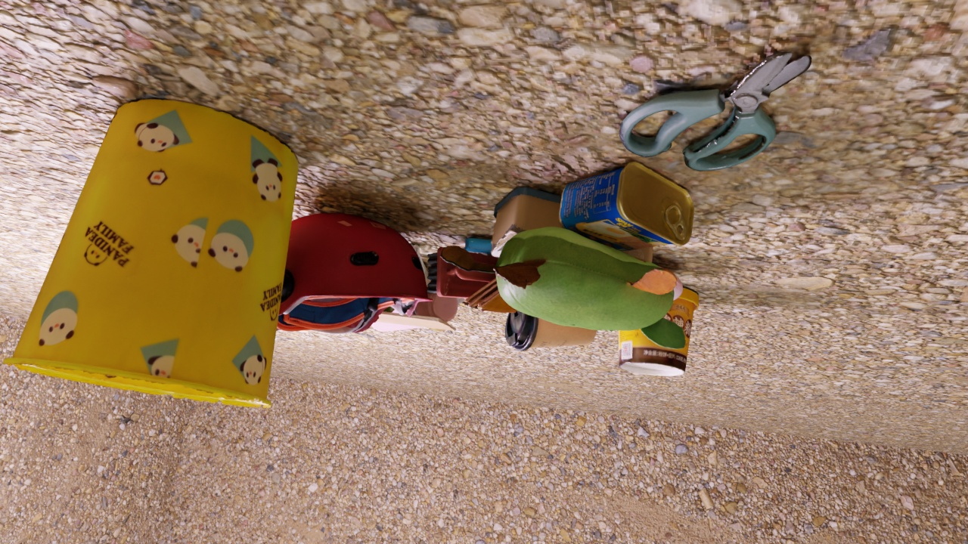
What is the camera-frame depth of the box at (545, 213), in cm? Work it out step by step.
Edge pixels: (491, 234), (653, 250)
Actual size parallel to the image plane: about 17.7 cm
Size in pixels = sqrt((653 - 491)^2 + (250 - 234)^2) = 163 px
Focal length: about 690 px
Depth = focal length * actual size / size in pixels = 690 * 17.7 / 163 = 74.9 cm
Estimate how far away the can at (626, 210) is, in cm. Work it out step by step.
Edge pixels: (560, 205), (694, 205)
Actual size parallel to the image plane: about 12.8 cm
Size in pixels = 694 - 560 = 134 px
Depth = focal length * actual size / size in pixels = 690 * 12.8 / 134 = 65.9 cm
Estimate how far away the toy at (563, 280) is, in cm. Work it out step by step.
Edge pixels: (440, 253), (685, 335)
Actual size parallel to the image plane: about 24.8 cm
Size in pixels = sqrt((685 - 440)^2 + (335 - 253)^2) = 258 px
Depth = focal length * actual size / size in pixels = 690 * 24.8 / 258 = 66.3 cm
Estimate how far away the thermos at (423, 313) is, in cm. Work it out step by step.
Edge pixels: (381, 314), (456, 313)
Actual size parallel to the image plane: about 13.2 cm
Size in pixels = sqrt((456 - 381)^2 + (314 - 313)^2) = 75 px
Depth = focal length * actual size / size in pixels = 690 * 13.2 / 75 = 121.4 cm
